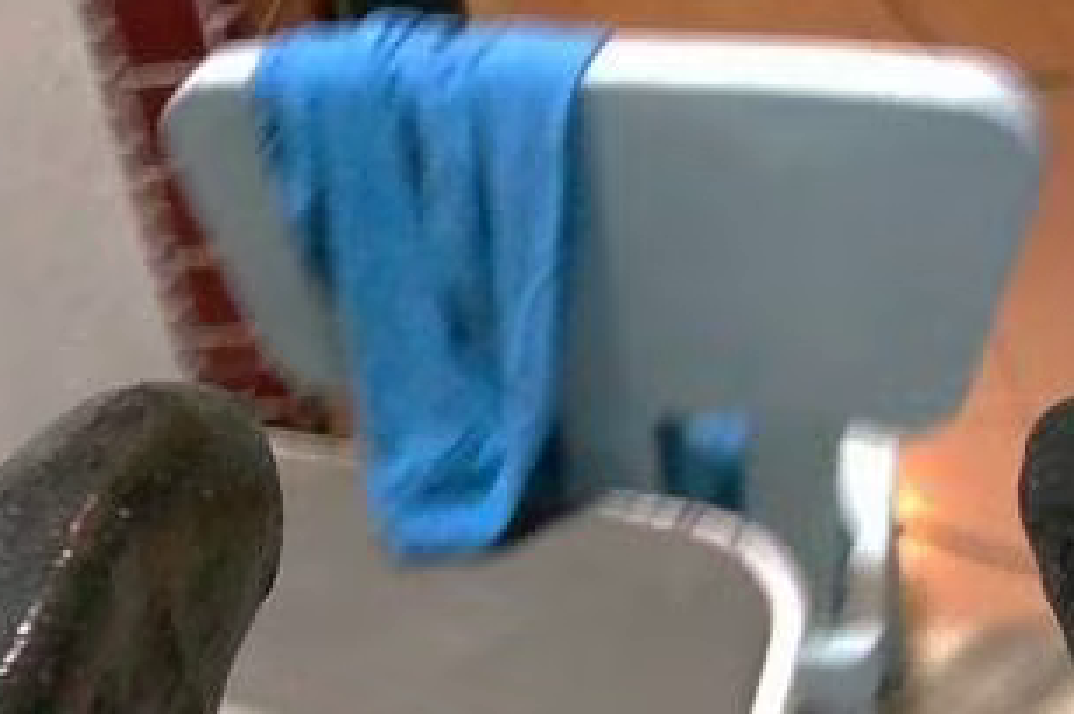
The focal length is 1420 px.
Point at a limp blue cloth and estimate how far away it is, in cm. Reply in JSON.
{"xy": [439, 257], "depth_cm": 62.3}
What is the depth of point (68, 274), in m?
0.812
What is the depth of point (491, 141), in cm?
60.3
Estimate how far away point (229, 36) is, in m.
0.694
